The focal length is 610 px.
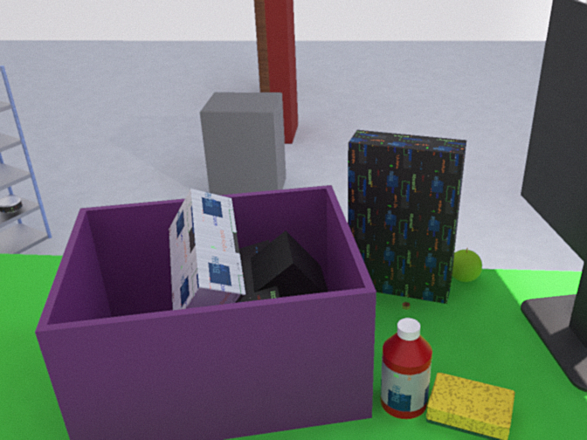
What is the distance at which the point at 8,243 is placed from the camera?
246.0 centimetres

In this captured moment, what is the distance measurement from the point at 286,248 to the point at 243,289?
107 millimetres

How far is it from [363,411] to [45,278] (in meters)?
0.690

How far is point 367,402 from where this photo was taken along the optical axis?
0.835 meters

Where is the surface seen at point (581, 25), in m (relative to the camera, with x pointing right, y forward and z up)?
(0.443, 0.918, 0.300)

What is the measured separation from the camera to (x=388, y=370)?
82.0cm

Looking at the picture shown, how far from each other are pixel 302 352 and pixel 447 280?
374 mm

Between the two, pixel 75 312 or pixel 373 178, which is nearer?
pixel 75 312

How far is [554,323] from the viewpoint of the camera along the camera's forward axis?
39.06 inches

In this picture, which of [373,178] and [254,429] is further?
[373,178]

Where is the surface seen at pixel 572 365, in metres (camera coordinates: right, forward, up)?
(0.424, 0.907, -0.221)

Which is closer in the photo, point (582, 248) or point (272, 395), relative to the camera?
point (272, 395)

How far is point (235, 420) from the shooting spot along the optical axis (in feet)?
2.682

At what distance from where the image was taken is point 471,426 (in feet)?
2.655

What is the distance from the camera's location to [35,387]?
0.937 m

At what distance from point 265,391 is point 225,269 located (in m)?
0.169

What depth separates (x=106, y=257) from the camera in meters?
1.002

